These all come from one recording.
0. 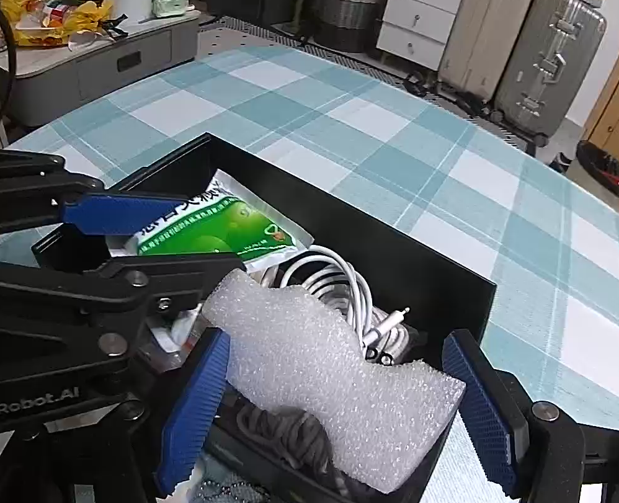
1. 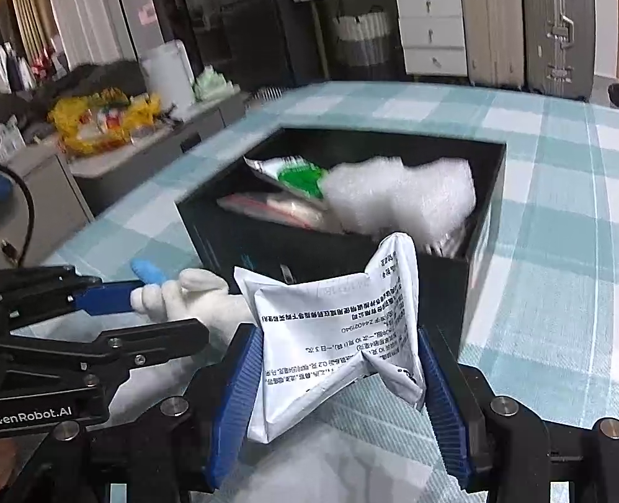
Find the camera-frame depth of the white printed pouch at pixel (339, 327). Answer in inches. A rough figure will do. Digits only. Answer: 5
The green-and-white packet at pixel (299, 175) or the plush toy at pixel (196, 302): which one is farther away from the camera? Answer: green-and-white packet
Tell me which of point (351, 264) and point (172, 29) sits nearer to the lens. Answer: point (351, 264)
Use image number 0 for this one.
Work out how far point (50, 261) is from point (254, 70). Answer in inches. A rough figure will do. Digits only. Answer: 16
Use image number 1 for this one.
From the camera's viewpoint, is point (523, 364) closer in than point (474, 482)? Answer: no
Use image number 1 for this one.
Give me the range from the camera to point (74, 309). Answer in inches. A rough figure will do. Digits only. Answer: 7
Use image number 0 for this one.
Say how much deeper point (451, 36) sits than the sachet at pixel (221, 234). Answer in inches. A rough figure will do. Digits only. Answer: 53
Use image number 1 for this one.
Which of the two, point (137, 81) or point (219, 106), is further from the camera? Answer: point (137, 81)
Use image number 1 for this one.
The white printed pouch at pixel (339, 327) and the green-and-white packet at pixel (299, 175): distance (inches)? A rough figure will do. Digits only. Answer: 6
